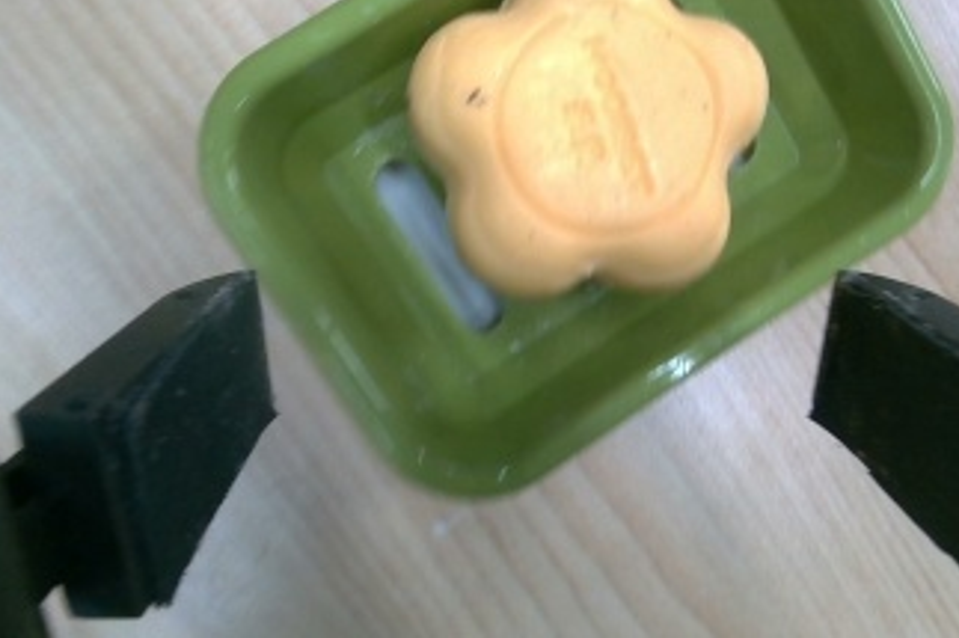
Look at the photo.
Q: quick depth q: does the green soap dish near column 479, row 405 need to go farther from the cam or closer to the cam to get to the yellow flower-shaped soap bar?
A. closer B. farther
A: A.
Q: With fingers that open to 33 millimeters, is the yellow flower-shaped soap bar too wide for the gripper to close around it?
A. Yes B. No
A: A.
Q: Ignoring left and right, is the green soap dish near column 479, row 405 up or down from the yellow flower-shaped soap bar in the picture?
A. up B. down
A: B.
